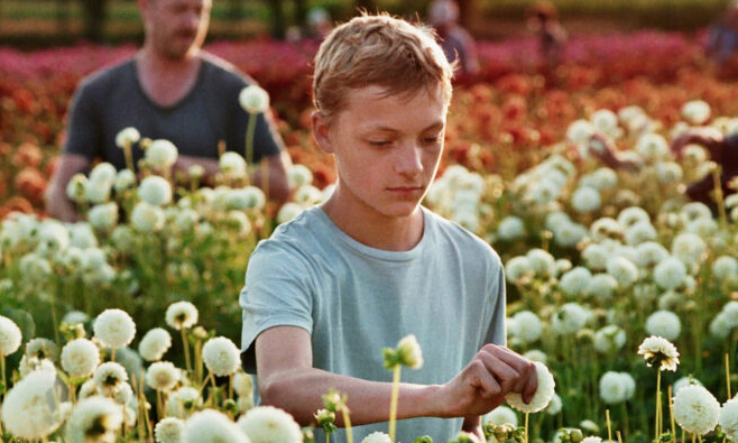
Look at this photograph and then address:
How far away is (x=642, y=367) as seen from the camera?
204 inches

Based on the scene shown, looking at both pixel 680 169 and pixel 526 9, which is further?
pixel 526 9

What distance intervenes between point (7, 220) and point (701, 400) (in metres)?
3.66

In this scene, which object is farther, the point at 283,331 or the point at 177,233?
the point at 177,233

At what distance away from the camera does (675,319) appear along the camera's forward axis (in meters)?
4.52

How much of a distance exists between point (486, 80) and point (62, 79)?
5316 millimetres

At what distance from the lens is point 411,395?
235 centimetres

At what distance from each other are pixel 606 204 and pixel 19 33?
50.8 metres

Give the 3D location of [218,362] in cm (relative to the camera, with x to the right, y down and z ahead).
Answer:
(-33, 31, 293)

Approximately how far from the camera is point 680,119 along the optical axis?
11779mm

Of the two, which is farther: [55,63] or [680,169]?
[55,63]

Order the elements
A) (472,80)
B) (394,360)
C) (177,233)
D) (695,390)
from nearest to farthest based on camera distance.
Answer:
(394,360) < (695,390) < (177,233) < (472,80)

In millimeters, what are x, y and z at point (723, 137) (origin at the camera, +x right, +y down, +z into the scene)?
(1915, -453, 7598)

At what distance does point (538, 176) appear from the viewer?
303 inches

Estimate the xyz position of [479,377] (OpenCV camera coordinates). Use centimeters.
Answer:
(18, 25, 223)

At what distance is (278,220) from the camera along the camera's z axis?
19.4 feet

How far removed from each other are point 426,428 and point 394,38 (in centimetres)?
91

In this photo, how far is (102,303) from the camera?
5306mm

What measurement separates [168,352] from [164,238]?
20.0 inches

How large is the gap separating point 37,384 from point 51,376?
0.02 m

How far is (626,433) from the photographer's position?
4742mm

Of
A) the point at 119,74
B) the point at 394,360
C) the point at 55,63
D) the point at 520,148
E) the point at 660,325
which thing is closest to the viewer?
the point at 394,360

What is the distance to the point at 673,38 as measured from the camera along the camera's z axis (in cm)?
2795
